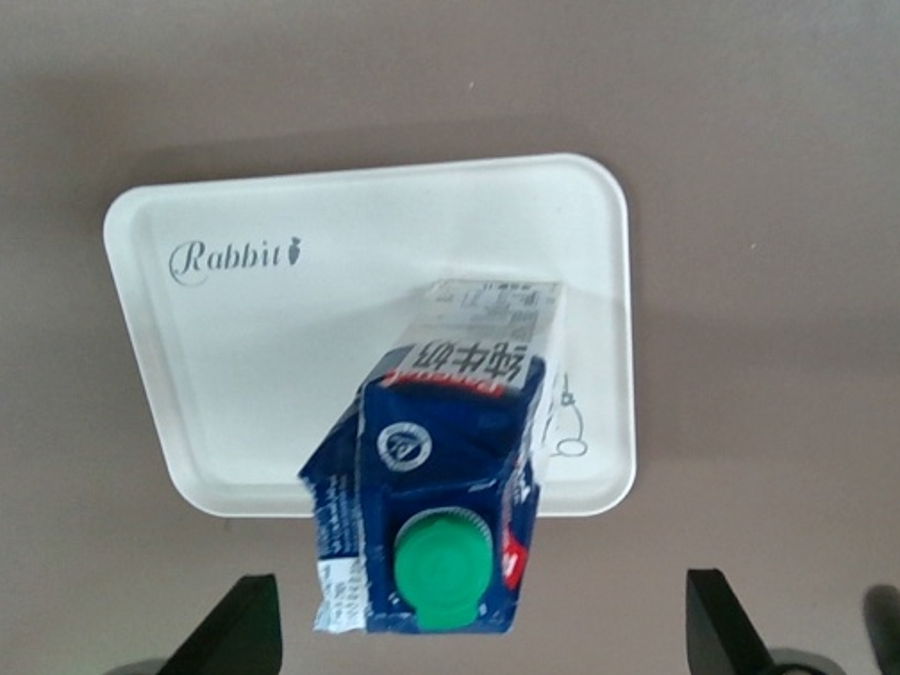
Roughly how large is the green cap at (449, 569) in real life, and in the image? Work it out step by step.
Actual span ≈ 3.0 cm
Edges: (395, 569), (491, 569)
Apparent span = 491 - 395 = 96 px
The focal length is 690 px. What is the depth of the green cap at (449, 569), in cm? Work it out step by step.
Distance from the camera = focal length · actual span / apparent span = 690 · 3.0 / 96 = 21.6 cm
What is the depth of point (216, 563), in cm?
49.1
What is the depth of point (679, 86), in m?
0.352
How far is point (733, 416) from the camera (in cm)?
40.8
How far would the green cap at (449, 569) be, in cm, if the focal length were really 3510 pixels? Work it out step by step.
Distance from the camera = focal length · actual span / apparent span = 3510 · 3.0 / 96 = 109.7 cm
